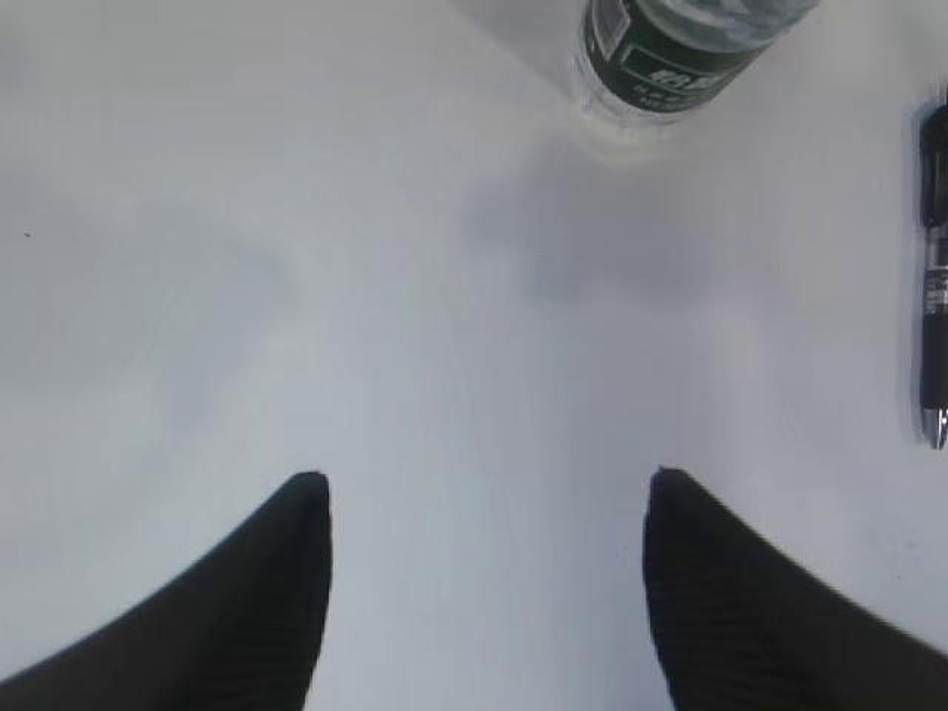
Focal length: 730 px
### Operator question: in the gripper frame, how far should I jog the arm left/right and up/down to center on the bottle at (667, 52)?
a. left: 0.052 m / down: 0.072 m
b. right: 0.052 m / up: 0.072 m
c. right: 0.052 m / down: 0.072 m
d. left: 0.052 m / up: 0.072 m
b

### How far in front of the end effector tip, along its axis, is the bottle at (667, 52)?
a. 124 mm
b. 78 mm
a

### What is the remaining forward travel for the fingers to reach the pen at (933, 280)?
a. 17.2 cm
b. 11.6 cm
a

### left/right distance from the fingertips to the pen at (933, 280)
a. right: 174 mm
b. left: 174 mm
a

